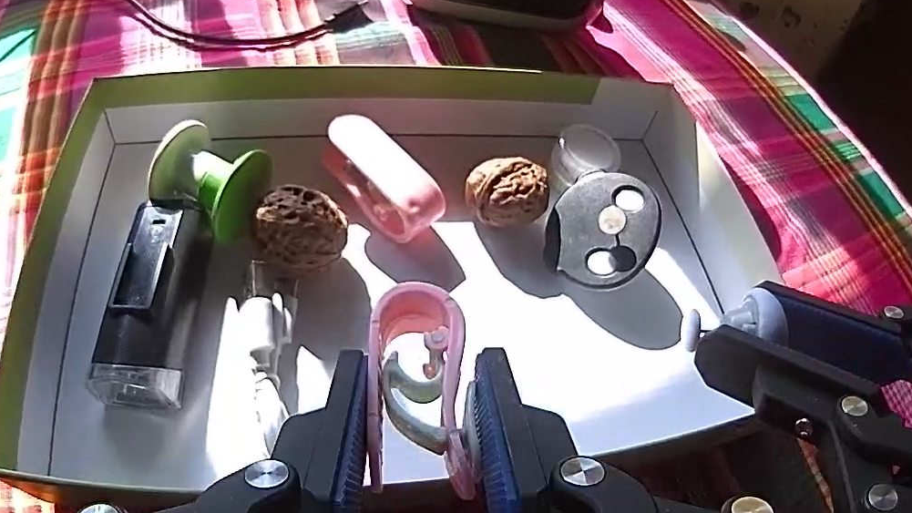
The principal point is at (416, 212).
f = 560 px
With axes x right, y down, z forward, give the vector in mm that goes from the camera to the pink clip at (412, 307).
-2, 19, 124

